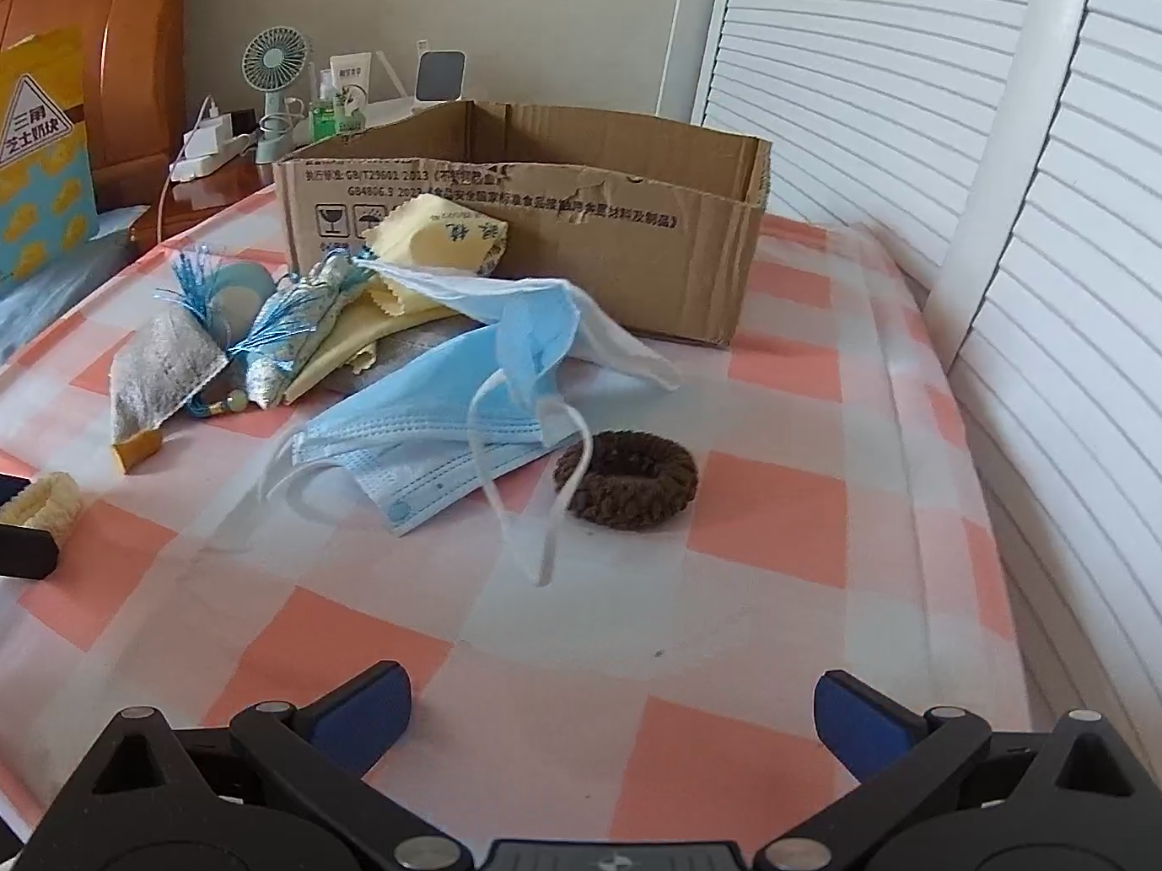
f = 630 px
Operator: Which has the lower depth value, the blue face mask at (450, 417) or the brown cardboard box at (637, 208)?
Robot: blue face mask
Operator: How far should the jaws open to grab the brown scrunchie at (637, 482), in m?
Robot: 0.038
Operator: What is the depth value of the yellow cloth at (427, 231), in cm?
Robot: 24.3
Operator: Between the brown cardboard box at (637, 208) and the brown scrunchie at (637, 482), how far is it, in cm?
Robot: 13.4
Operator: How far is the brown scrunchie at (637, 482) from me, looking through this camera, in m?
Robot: 0.207
